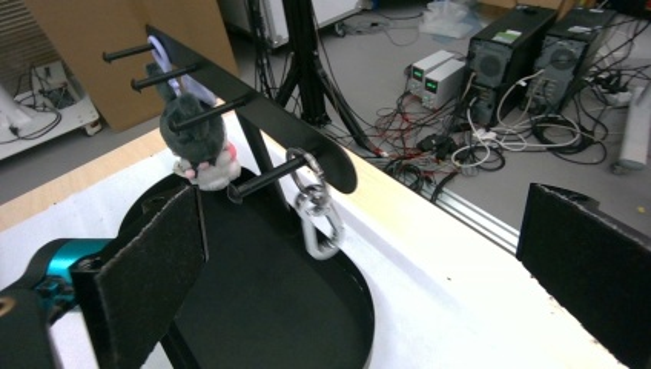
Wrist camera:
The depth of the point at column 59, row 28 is 140.0 cm.
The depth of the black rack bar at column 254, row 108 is 17.9 cm.
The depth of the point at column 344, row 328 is 27.3 cm.
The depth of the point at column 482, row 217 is 111.8 cm.
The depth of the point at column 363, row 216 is 35.4 cm.
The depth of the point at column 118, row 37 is 154.4 cm.
